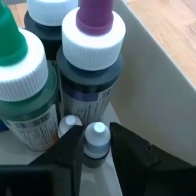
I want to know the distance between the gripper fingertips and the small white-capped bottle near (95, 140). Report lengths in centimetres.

1.4

